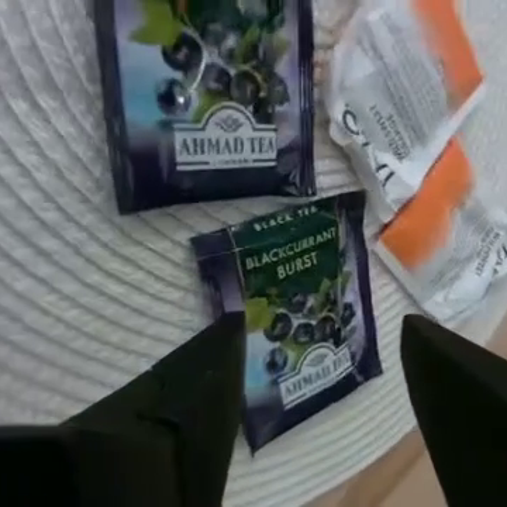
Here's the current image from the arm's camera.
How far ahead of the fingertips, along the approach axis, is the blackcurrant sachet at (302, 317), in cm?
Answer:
Roughly 5 centimeters
